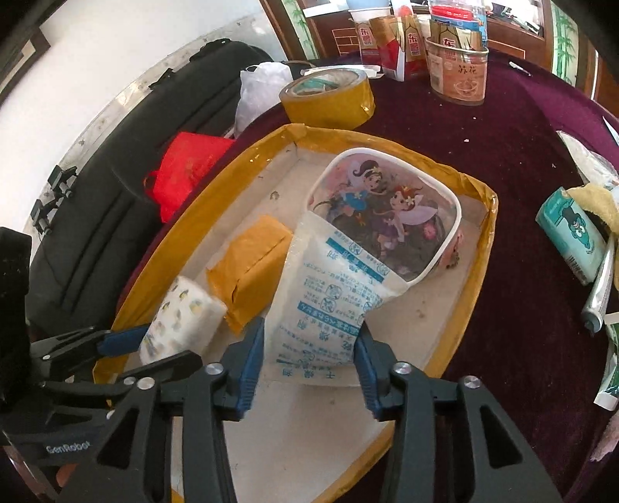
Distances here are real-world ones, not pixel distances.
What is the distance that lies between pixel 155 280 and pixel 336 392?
156mm

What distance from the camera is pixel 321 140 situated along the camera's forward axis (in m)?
0.180

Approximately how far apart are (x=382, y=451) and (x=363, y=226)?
0.397 ft

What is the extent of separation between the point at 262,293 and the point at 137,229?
93.9 cm

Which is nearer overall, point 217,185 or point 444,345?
point 444,345

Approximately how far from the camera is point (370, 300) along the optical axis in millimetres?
107

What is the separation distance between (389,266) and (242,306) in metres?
0.093

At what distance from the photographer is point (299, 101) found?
21.3 cm

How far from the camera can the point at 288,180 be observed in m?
0.213

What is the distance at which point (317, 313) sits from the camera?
0.107 meters

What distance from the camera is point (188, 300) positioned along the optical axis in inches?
5.44

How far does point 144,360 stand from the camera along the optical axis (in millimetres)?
135

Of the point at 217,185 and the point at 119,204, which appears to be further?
the point at 119,204

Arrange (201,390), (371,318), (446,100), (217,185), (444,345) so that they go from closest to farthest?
(201,390)
(444,345)
(371,318)
(217,185)
(446,100)

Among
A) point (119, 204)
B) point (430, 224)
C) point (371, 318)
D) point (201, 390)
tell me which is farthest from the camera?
point (119, 204)

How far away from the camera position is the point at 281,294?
114mm

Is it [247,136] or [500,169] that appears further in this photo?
[247,136]

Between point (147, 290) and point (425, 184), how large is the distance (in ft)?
0.696

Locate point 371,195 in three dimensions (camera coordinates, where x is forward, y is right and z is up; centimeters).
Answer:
(13.9, 3.9, 4.0)

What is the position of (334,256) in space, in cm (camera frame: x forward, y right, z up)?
(11.3, 1.2, 0.2)

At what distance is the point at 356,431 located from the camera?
107 mm

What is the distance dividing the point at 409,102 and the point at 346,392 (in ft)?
1.041

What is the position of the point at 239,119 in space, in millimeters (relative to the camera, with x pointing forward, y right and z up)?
(775, -267, 542)
